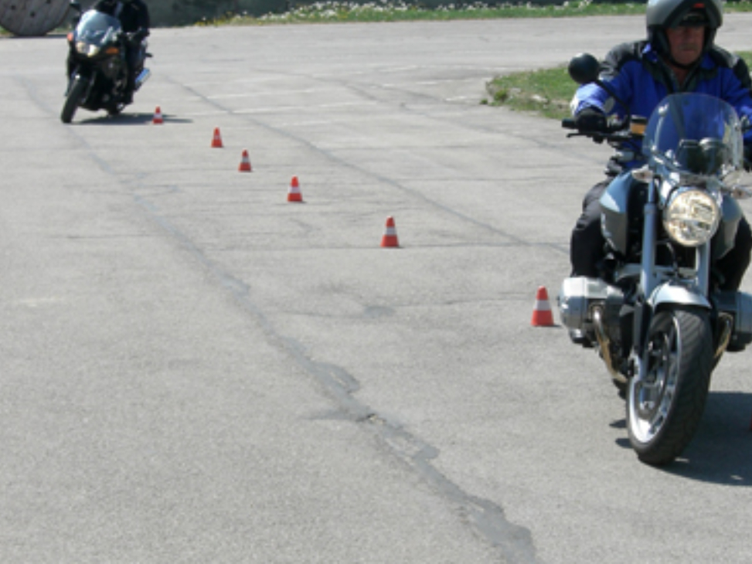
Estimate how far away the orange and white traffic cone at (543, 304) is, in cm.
854.7
